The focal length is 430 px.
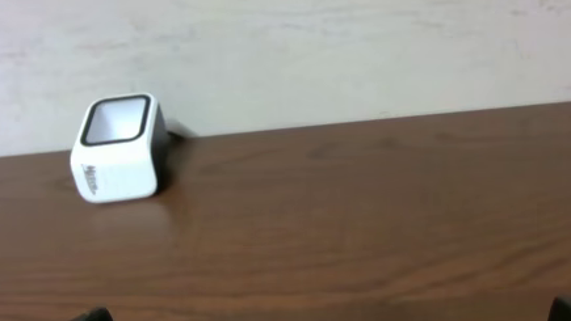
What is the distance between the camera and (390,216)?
40.1cm

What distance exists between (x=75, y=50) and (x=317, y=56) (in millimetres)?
318

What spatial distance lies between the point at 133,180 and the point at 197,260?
14.9cm

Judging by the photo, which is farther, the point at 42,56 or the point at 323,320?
the point at 42,56

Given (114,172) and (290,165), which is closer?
(114,172)

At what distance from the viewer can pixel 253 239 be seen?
1.313ft

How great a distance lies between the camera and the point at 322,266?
352mm

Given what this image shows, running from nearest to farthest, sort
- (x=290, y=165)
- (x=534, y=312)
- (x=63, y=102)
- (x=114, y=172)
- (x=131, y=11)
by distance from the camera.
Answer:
(x=534, y=312) < (x=114, y=172) < (x=290, y=165) < (x=131, y=11) < (x=63, y=102)

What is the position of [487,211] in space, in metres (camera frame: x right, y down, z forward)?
(0.192, 0.048, 0.385)

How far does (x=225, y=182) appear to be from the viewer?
19.88 inches

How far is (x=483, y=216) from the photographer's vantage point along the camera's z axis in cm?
38.0

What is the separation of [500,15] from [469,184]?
0.255 metres

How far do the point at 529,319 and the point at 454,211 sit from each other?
0.135 m

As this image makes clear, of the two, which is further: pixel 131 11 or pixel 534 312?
pixel 131 11

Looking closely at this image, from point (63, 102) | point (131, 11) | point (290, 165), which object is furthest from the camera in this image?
point (63, 102)

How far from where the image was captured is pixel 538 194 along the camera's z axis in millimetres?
397

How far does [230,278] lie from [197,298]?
3.1 centimetres

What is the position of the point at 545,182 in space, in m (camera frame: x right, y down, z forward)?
(0.267, 0.022, 0.414)

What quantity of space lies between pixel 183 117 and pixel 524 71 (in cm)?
48.3

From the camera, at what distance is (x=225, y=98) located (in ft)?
2.008

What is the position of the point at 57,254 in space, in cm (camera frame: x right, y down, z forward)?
(-21.8, 9.1, 42.2)

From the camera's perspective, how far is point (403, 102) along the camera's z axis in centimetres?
59.9

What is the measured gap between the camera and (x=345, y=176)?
1.572 feet
